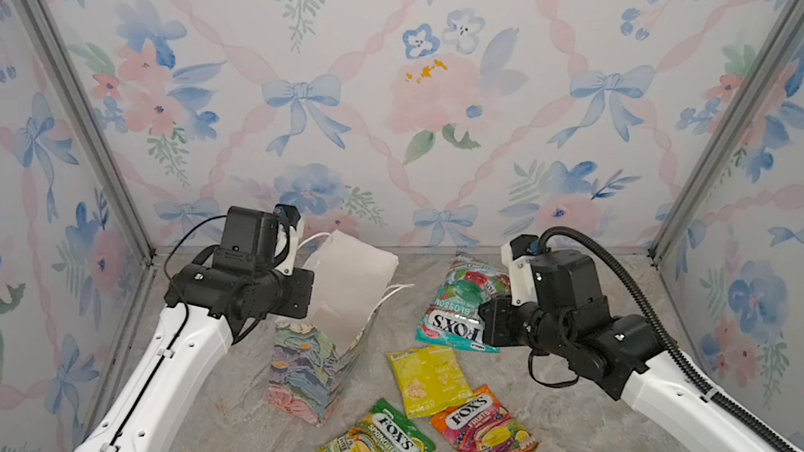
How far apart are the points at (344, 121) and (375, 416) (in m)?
0.557
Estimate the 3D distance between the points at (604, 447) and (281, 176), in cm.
80.9
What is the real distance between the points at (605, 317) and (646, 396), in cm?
10.8
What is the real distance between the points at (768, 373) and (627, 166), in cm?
46.7
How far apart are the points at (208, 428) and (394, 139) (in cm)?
64.7
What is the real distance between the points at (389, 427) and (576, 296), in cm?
45.8
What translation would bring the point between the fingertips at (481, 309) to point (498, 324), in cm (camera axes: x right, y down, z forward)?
0.1, 1.9, -10.6
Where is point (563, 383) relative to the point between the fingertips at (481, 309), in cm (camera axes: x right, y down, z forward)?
7.5, 9.3, -13.3
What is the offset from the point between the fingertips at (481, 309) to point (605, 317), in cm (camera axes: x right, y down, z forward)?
9.8, 0.8, -20.3
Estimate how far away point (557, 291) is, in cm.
60.1
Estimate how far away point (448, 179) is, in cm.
113.0
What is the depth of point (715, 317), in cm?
108.0
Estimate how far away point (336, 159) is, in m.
1.086
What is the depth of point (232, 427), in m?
0.957
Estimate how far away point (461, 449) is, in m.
0.910
